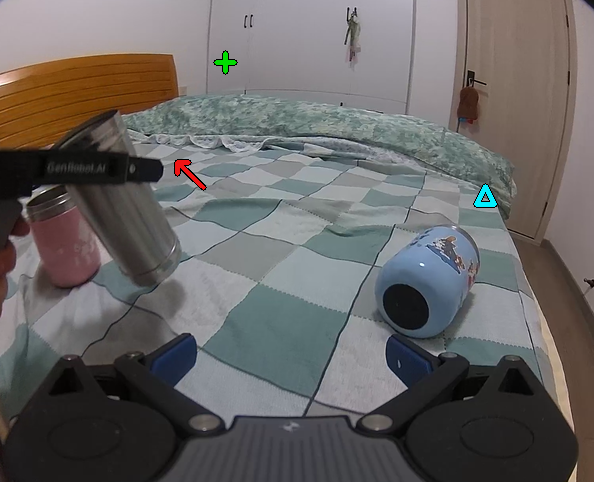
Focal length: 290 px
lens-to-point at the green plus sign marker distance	2.20 meters.
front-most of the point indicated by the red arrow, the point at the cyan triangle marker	The point at the cyan triangle marker.
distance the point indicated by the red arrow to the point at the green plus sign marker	1.95 meters.
